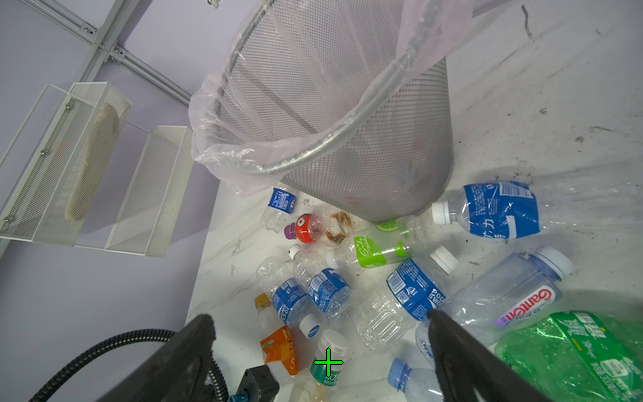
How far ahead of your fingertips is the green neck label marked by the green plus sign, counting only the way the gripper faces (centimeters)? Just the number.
11.5
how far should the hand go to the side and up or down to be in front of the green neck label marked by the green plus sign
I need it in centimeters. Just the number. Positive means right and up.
(1.8, -23.9)
